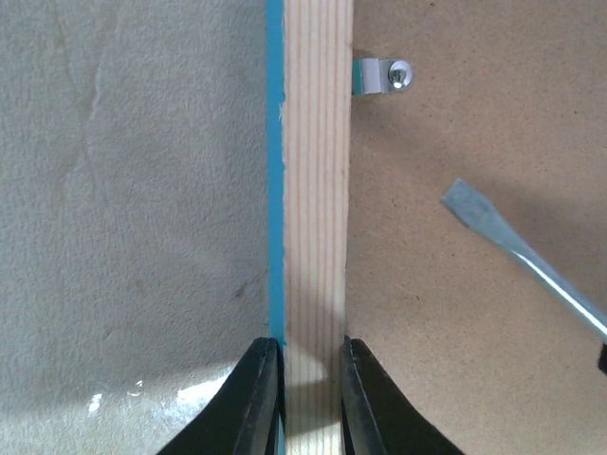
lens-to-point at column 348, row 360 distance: 0.078 meters
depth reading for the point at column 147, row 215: 0.089 meters
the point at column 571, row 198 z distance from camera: 0.115 meters
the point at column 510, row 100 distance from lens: 0.104 meters
